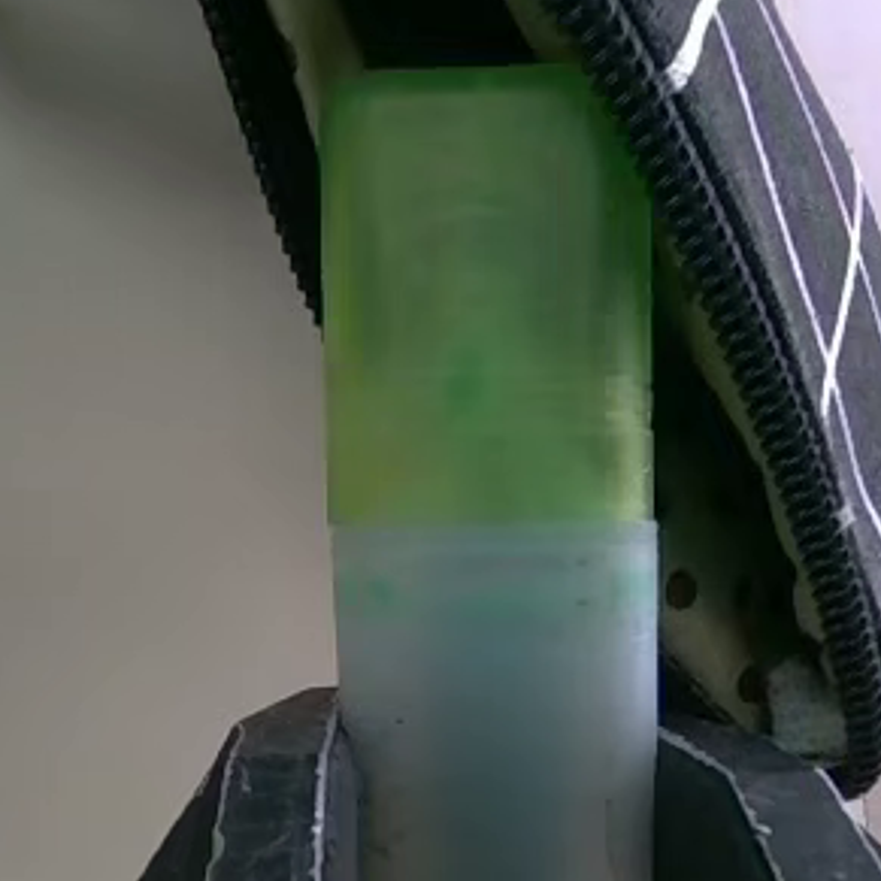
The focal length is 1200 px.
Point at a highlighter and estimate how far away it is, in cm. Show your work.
Pixel: (485, 637)
Edges: (342, 700), (656, 692)
Size in the image = √((656 - 342)² + (700 - 692)²) = 314 px
Real size ≈ 2.3 cm
Distance = focal length × real size / size in the image = 1200 × 2.3 / 314 = 8.8 cm
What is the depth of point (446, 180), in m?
0.083
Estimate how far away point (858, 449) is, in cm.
9.9
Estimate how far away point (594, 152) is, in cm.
8.4
